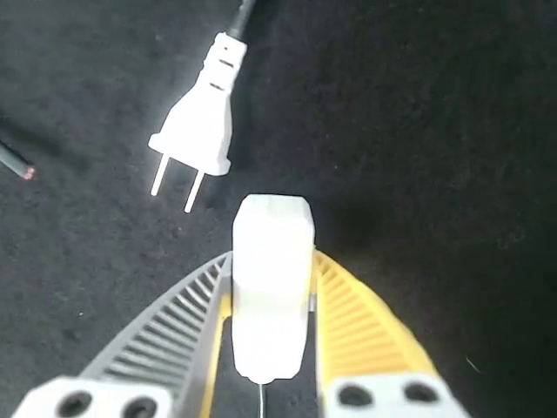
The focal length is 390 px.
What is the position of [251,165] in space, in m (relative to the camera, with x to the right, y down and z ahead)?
(-0.008, -0.013, 0.120)

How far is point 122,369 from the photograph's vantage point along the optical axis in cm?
8.2

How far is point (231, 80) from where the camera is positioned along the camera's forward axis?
114 millimetres

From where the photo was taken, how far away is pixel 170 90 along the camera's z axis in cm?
11.9

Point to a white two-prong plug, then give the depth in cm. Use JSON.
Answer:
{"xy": [196, 131], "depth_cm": 11.3}

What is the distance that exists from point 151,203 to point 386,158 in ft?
0.244

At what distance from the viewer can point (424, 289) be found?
11.9cm

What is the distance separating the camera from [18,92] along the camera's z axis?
0.126 meters

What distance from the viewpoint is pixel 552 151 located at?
105 mm

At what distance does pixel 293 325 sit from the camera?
0.363 feet

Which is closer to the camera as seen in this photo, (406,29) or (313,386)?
(406,29)

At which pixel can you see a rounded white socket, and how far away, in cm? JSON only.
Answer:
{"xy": [270, 300], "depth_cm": 10.9}

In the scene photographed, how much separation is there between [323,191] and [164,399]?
0.070 metres

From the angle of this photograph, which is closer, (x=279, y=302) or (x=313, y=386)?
(x=279, y=302)

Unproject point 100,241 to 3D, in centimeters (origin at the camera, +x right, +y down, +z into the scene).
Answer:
(-5.9, 1.1, 13.2)

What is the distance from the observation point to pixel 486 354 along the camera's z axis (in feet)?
0.393

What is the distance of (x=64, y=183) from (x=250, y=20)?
79 mm

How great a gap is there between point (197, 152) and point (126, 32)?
0.043m
